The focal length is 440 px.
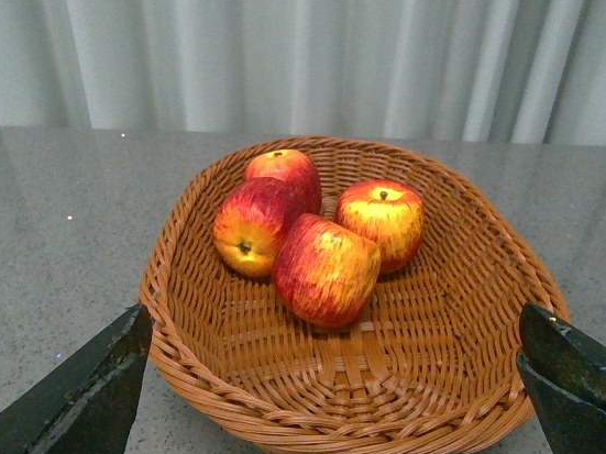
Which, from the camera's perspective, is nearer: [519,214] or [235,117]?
[519,214]

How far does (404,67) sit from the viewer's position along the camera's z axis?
2.013ft

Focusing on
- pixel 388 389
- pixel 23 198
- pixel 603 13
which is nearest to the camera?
pixel 388 389

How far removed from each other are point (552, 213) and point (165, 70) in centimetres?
55.2

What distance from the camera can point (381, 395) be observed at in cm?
25.0

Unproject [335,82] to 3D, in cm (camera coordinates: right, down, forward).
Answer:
(4.9, -21.5, 65.3)

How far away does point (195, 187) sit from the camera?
347mm

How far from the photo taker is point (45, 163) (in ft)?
1.803

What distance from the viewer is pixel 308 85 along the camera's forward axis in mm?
631

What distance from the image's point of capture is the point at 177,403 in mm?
251

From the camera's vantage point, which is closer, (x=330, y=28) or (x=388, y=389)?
(x=388, y=389)

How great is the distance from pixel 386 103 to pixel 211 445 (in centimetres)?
54.7

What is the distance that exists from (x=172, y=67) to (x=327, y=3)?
0.792ft

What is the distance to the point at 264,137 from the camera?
66.1 centimetres

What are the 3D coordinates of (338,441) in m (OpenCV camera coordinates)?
(0.013, 0.080, 0.164)

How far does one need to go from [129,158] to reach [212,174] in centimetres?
25.0

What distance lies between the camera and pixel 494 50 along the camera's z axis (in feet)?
1.972

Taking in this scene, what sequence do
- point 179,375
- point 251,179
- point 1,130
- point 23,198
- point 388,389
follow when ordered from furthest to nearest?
1. point 1,130
2. point 23,198
3. point 251,179
4. point 388,389
5. point 179,375

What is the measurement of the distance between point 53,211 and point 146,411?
283mm

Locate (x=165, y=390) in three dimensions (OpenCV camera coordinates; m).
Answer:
(-0.081, 0.097, 0.258)

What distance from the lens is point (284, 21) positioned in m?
0.595

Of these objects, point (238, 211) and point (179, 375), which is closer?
point (179, 375)

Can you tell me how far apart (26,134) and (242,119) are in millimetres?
326
